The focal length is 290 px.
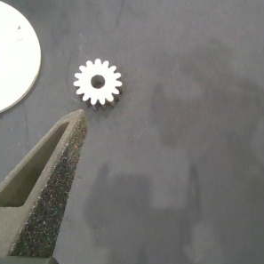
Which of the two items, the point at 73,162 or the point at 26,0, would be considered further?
the point at 26,0

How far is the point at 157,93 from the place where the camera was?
34.3 cm

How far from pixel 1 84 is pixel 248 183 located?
30.5 centimetres

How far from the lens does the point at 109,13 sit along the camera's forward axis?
0.356 meters

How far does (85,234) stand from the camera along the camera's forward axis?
326mm

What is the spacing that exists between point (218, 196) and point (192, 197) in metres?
0.032

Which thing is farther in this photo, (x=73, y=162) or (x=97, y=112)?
(x=97, y=112)

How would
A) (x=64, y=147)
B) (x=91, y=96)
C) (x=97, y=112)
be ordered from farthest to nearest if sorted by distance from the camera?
(x=97, y=112) > (x=91, y=96) > (x=64, y=147)

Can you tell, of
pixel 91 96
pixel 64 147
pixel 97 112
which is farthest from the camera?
pixel 97 112

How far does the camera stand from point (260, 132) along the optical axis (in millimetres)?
336

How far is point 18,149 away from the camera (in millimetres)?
338

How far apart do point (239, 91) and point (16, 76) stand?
0.856ft

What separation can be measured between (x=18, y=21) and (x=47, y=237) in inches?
12.58

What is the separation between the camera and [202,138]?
336 millimetres

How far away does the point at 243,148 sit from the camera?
1.095ft

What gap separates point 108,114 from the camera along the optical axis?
0.341 meters

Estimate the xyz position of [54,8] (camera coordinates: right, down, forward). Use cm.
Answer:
(-9.1, -14.8, 35.7)

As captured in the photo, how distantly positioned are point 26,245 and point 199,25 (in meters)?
0.339

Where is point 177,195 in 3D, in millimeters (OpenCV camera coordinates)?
(53, 73, 329)

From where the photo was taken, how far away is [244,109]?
33.9 centimetres

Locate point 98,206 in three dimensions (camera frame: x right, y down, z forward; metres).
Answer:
(-0.037, 0.083, 0.329)

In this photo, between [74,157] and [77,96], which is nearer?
[74,157]

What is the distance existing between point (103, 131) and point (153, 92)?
7.4 centimetres
